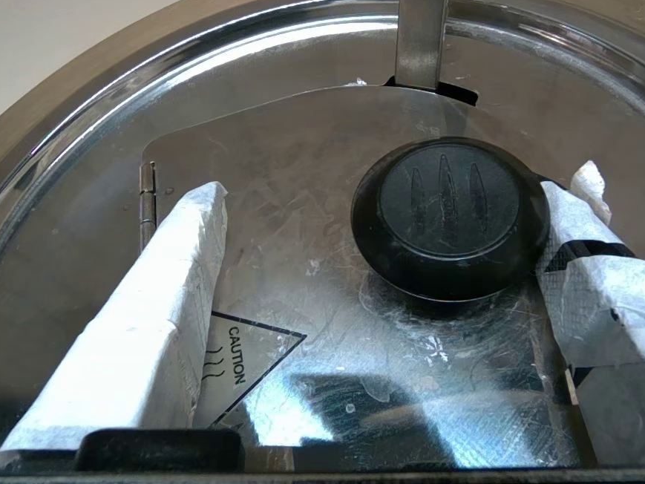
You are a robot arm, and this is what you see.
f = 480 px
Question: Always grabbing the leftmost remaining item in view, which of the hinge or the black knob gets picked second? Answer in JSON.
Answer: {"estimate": "the black knob"}

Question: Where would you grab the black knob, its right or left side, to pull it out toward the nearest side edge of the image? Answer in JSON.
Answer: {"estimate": "right"}

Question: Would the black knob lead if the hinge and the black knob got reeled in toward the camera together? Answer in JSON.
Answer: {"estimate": "yes"}

